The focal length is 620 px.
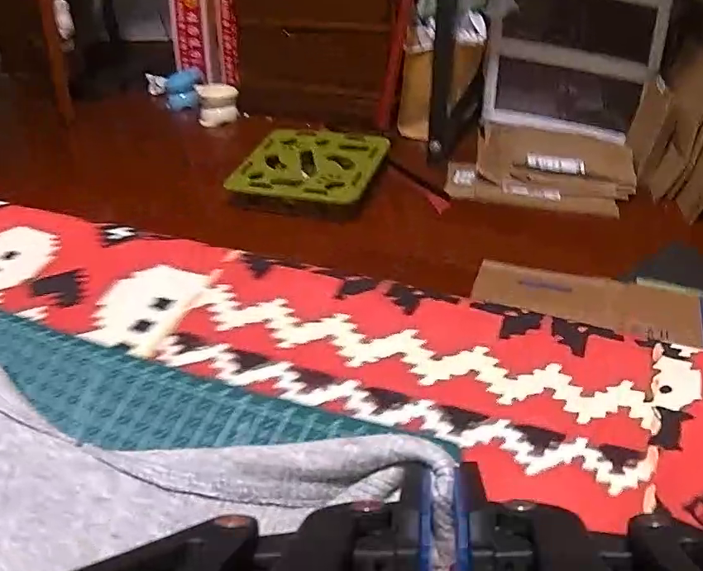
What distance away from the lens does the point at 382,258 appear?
117.4cm

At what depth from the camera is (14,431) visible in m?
0.200

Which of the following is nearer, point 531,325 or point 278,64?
point 531,325

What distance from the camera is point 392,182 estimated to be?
139.0 cm

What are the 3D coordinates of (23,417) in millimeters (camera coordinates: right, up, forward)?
(-126, -47, 205)

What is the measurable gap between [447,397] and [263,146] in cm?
126.8

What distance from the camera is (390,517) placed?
0.314 feet

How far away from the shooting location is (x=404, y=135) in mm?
1514

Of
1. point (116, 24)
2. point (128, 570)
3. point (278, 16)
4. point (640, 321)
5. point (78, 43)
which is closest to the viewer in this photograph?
point (128, 570)

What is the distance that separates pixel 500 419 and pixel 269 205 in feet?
3.750

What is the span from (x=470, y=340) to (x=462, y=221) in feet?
3.366

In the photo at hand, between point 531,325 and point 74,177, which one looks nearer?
point 531,325

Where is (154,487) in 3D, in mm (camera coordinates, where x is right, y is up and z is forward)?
(-64, -63, 181)

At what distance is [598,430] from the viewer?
0.223 meters

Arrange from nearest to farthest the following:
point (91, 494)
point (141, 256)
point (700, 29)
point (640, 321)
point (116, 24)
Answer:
point (91, 494), point (141, 256), point (640, 321), point (700, 29), point (116, 24)

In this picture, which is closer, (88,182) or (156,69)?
(88,182)

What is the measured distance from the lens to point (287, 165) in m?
1.360

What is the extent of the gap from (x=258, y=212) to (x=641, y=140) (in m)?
0.945

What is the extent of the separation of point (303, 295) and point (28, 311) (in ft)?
0.496

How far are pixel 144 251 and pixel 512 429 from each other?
0.728ft

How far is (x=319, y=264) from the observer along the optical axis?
1167 mm

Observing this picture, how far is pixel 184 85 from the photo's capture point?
1.798 meters

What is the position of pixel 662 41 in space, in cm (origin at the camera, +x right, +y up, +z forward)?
(76.8, 64.1, 132.7)
